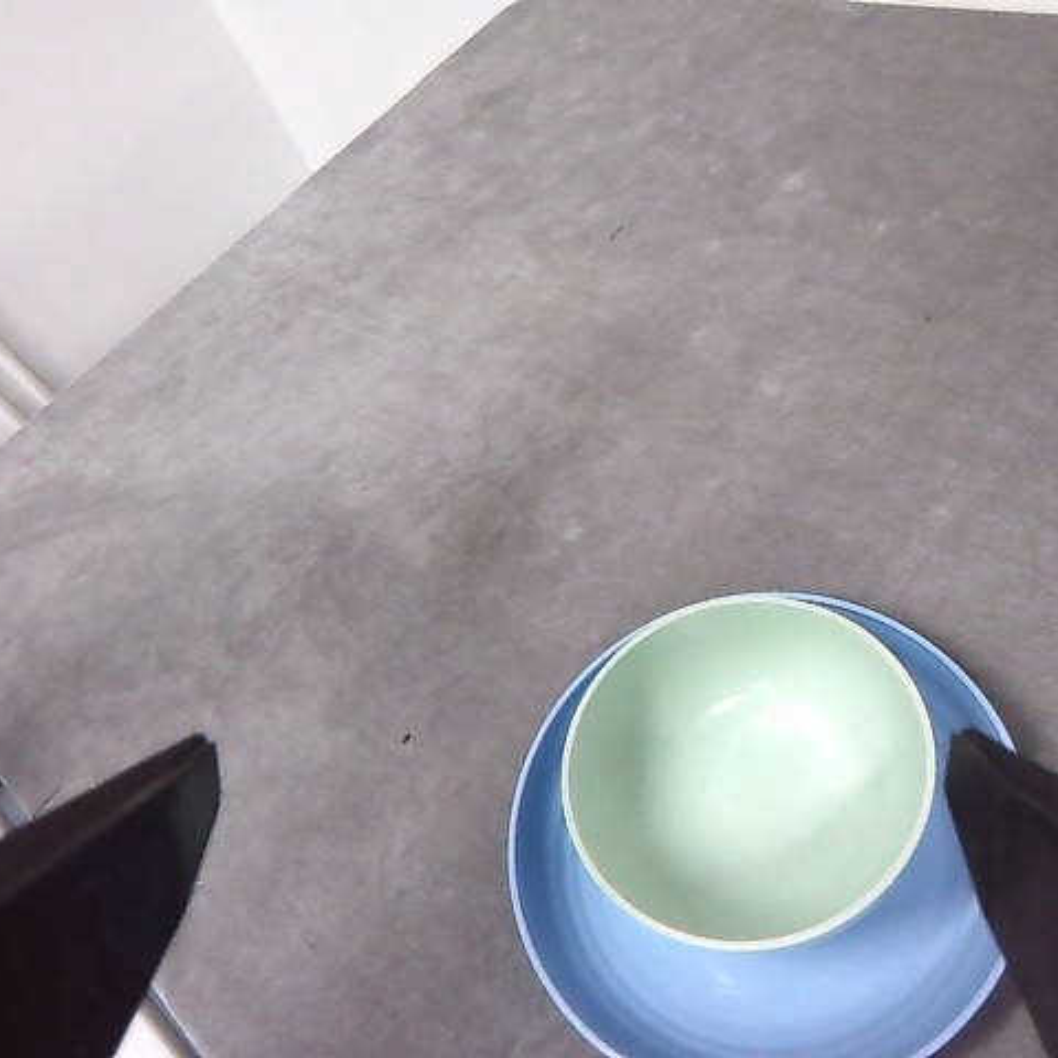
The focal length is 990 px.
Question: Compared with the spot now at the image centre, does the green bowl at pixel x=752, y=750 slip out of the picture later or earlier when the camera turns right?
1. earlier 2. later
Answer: 2

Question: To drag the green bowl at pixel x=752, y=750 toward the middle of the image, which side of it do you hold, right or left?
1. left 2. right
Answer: 1

